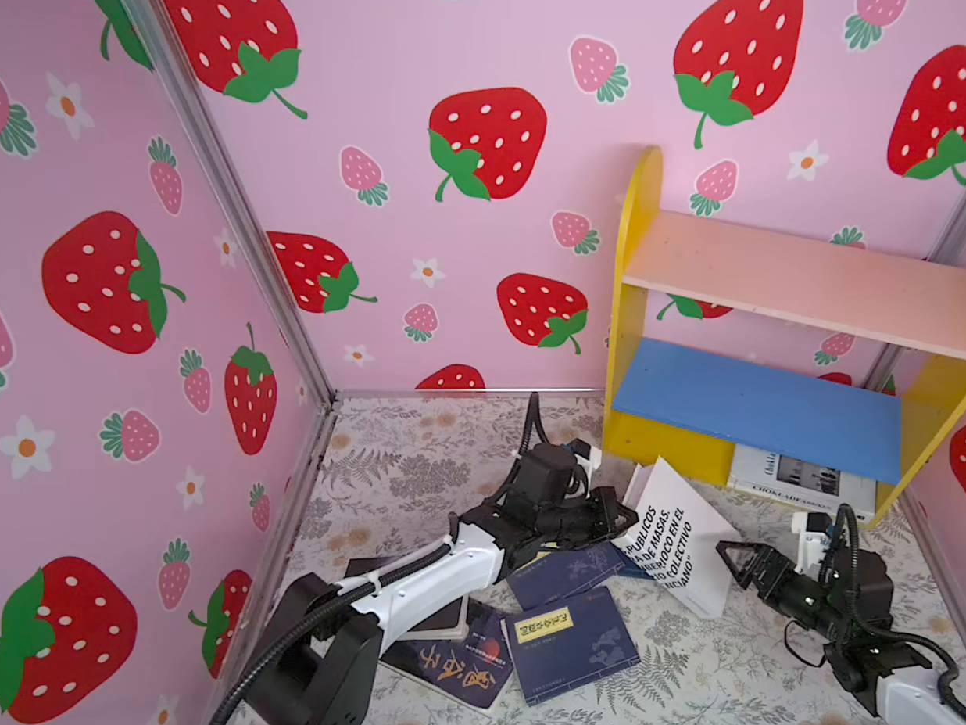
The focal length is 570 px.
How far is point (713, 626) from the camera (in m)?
0.914
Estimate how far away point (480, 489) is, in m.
1.086
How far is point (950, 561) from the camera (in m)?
1.038
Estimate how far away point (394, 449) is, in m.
1.151
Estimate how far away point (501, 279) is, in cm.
108.1
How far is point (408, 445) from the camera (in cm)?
115.6
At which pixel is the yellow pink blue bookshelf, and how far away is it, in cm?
(681, 405), 103.8 cm
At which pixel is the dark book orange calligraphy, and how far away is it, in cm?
(480, 666), 85.7 cm
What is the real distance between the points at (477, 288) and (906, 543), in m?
0.909
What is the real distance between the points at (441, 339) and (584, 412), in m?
0.333
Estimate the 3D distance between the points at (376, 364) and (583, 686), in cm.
78.1
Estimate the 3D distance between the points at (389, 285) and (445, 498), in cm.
41.8
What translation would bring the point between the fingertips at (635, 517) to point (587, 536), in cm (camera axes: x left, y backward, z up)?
7.3, 8.0, -1.5
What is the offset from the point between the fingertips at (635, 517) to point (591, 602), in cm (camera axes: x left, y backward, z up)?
6.1, -9.2, -14.9
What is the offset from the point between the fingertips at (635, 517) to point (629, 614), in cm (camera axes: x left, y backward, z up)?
-0.1, -9.2, -16.8
